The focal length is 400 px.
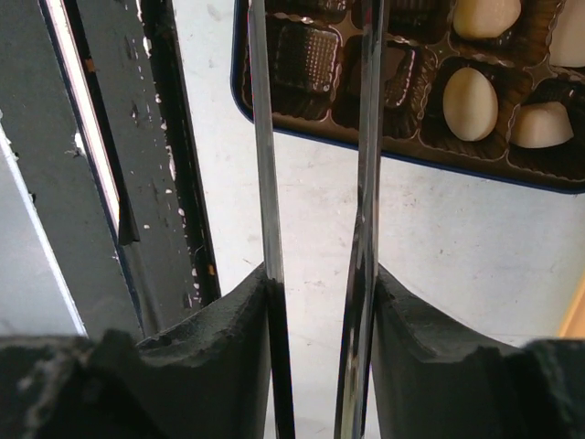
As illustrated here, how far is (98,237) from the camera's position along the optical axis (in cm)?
31.5

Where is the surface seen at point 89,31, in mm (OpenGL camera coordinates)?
(-121, 112, -243)

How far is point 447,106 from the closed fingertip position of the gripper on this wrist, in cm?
11.7

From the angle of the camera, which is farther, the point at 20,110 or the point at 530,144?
the point at 20,110

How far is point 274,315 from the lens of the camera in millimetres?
131

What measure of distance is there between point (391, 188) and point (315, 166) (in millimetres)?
51

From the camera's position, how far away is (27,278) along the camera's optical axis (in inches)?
14.07

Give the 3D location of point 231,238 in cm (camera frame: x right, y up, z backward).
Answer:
(-4.4, -1.4, -29.7)

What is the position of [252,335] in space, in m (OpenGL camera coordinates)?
(-0.010, -0.031, -0.105)

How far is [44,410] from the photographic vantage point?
3.5 centimetres

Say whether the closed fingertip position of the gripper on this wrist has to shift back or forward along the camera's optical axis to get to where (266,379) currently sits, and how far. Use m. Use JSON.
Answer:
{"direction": "back", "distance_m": 0.024}

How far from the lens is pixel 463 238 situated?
258mm

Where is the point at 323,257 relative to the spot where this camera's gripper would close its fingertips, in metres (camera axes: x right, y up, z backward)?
(0.013, -0.010, -0.140)

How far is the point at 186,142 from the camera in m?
0.268

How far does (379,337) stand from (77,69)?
0.822ft

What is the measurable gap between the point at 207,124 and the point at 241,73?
8.3 cm

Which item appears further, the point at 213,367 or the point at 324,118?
the point at 324,118

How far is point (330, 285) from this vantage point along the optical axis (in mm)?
300

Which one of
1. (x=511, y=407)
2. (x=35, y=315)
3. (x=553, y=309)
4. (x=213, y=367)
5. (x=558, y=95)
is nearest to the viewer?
(x=511, y=407)

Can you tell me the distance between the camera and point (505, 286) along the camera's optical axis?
0.882 ft

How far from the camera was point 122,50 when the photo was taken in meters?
0.244

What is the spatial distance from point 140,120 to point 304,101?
12.2cm

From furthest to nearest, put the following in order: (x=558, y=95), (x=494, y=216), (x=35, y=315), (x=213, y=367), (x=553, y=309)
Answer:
(x=35, y=315)
(x=553, y=309)
(x=494, y=216)
(x=558, y=95)
(x=213, y=367)

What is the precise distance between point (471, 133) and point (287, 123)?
0.093 metres

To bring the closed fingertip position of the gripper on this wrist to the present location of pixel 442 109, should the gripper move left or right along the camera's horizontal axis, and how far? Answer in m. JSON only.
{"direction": "right", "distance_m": 0.070}

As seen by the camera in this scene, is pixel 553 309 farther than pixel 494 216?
Yes

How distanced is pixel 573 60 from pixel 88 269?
14.16 inches
